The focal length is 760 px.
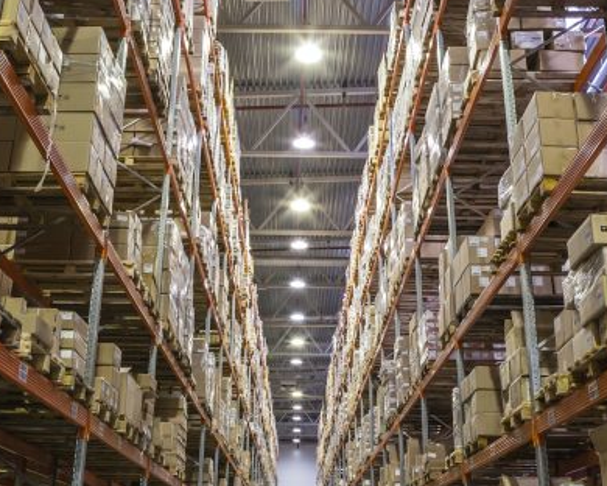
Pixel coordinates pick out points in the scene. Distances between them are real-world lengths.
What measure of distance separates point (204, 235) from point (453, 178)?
11.8 ft

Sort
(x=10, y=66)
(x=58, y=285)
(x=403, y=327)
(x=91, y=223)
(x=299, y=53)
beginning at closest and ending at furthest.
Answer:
(x=10, y=66), (x=91, y=223), (x=58, y=285), (x=403, y=327), (x=299, y=53)

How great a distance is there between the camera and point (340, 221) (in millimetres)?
21431

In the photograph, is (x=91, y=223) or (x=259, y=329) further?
(x=259, y=329)

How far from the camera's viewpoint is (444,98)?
7.46 meters

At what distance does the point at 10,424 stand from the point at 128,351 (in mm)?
2495

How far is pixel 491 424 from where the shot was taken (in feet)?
21.2

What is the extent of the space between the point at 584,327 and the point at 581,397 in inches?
17.6

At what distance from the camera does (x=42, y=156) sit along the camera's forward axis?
4.73 meters

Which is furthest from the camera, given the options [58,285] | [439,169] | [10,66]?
[439,169]

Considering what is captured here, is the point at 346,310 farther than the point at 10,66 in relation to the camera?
Yes

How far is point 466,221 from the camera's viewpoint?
944 centimetres

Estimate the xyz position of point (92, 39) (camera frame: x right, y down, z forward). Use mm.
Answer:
(-1492, -1434, 5432)

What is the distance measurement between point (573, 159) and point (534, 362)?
1483 millimetres

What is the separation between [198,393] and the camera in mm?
10081

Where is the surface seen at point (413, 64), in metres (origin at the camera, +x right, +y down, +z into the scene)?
(1.35, -2.19, 9.49)

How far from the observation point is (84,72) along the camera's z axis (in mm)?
5324

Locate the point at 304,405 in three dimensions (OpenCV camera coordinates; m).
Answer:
(0.04, 7.97, 37.02)

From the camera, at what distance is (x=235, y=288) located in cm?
1408

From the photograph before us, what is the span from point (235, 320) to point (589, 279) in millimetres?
10820

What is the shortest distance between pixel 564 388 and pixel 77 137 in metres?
3.61

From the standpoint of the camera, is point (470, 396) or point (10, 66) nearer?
point (10, 66)

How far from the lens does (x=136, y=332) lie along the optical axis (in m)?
7.87
